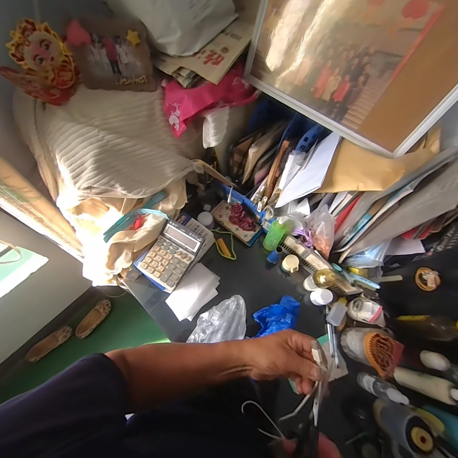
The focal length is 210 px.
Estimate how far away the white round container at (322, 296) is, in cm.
61.6
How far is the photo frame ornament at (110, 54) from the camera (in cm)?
47.1
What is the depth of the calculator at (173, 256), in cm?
60.7
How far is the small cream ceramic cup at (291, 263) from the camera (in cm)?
65.4
